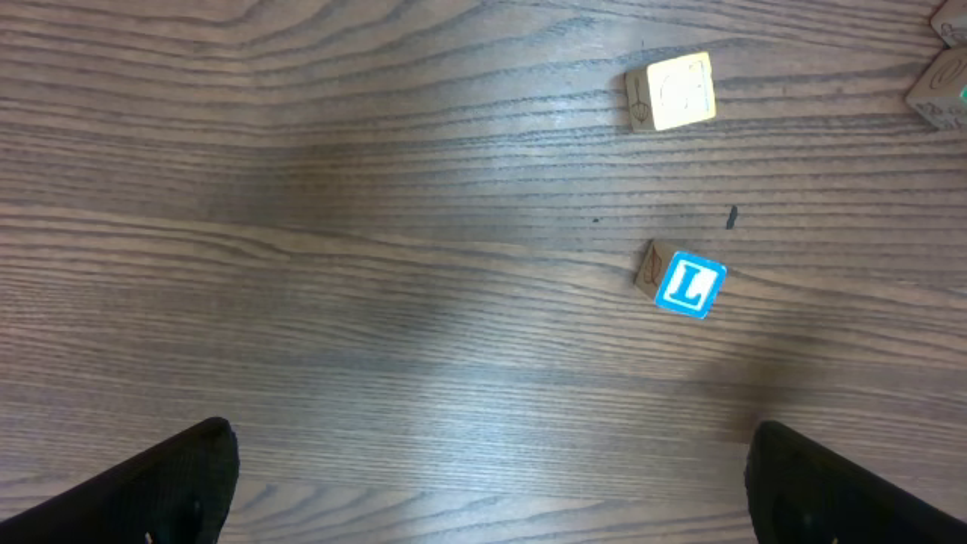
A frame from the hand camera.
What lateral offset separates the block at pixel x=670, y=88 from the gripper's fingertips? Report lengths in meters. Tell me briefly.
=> Should be 0.085 meters right.
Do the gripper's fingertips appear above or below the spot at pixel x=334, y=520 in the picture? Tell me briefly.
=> In the picture, the gripper's fingertips are above the spot at pixel x=334, y=520.
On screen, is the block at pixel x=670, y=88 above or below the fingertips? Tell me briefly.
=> In the photo, the block at pixel x=670, y=88 is above the fingertips.
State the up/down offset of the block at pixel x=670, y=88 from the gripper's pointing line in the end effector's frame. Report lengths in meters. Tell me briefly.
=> 0.050 meters up relative to the gripper axis.
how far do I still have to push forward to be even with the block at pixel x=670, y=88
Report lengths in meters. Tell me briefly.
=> 0.168 meters along the approach axis.
